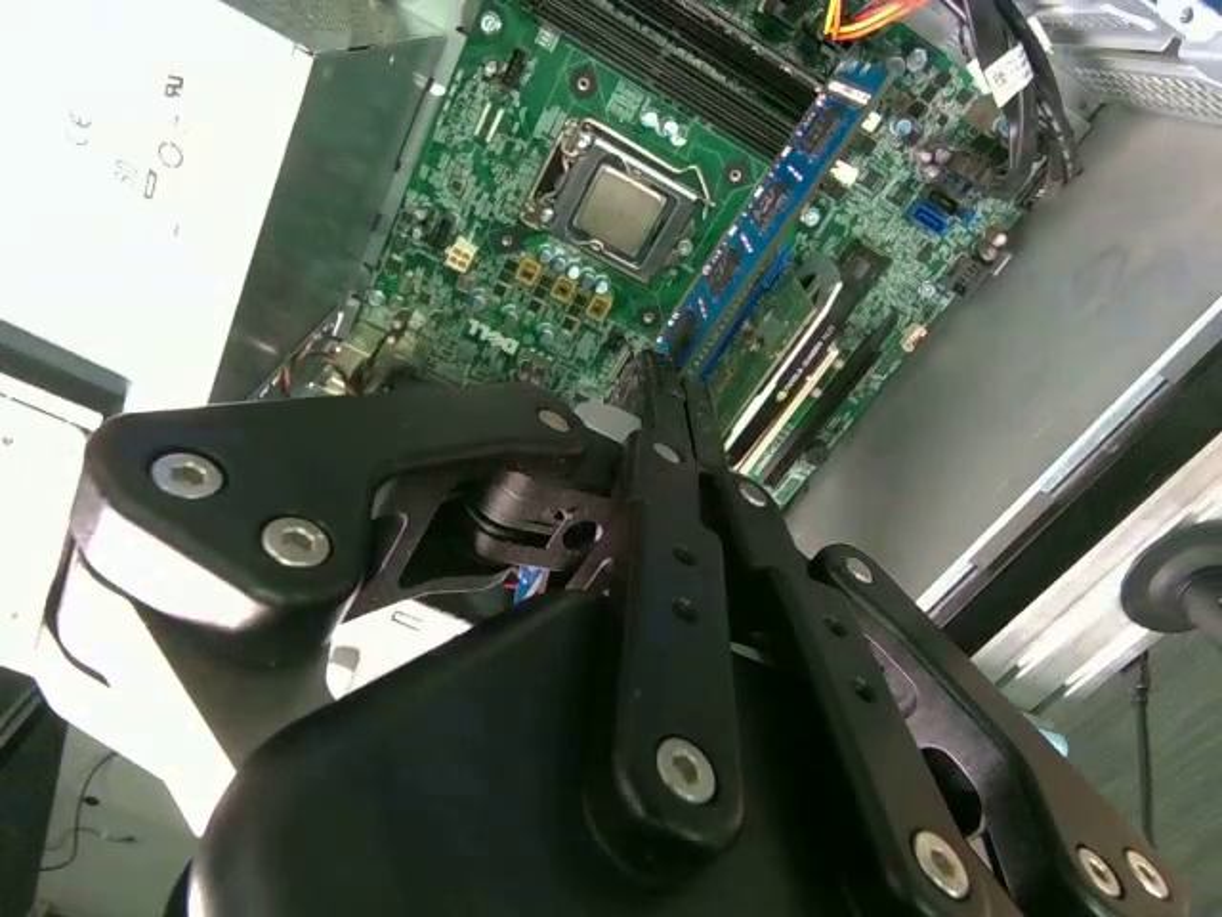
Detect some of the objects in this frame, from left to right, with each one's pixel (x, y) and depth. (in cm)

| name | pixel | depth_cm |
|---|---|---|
| green expansion card | [575, 176] | 32.9 |
| black cable bundle | [990, 29] | 23.8 |

